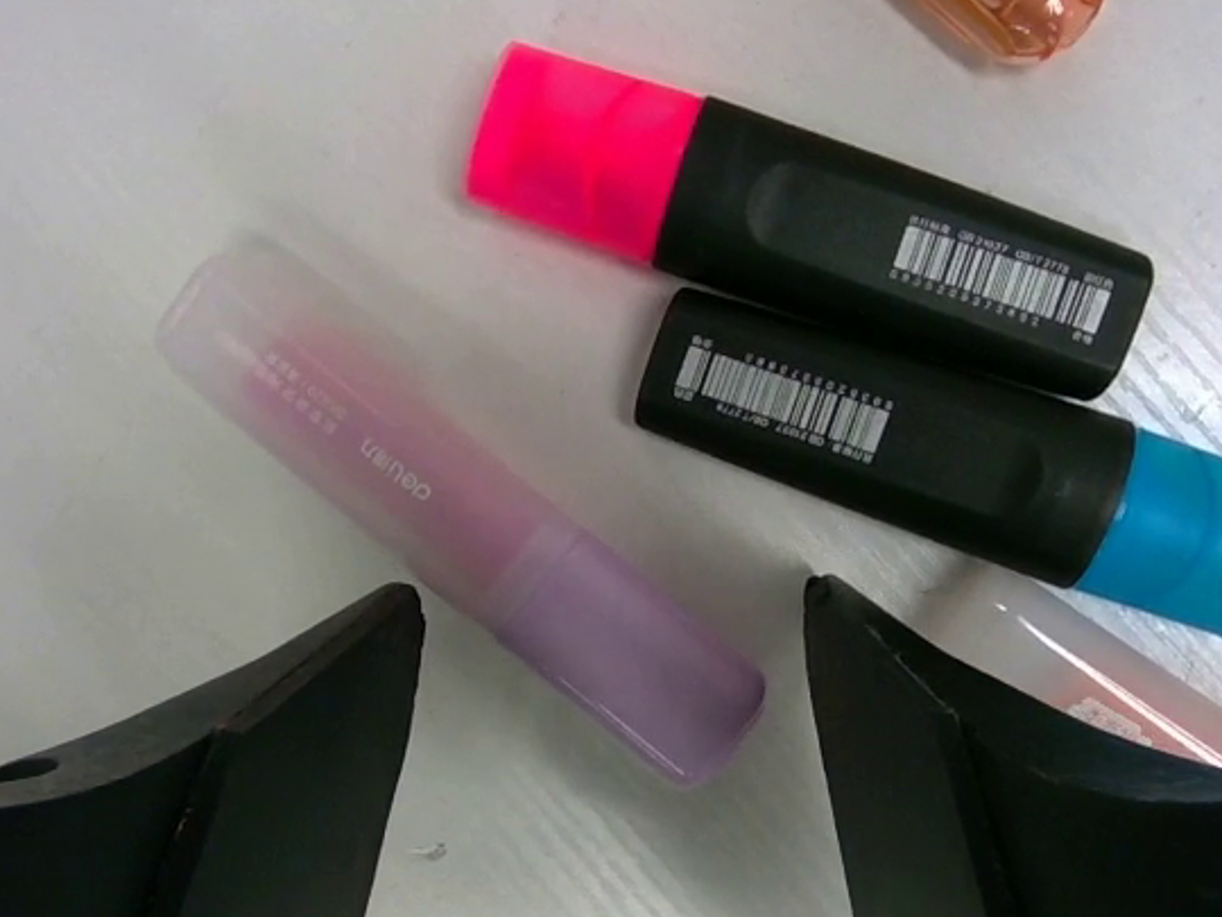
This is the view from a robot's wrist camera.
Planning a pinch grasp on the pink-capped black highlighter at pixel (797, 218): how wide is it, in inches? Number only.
1.0
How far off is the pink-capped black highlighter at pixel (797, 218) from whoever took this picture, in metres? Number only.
0.131
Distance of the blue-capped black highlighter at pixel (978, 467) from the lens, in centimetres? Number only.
13.0
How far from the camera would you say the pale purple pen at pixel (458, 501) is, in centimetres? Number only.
14.9
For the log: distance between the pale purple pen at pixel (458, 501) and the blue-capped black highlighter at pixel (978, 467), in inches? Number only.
3.2
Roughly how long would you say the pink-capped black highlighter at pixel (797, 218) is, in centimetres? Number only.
10.2
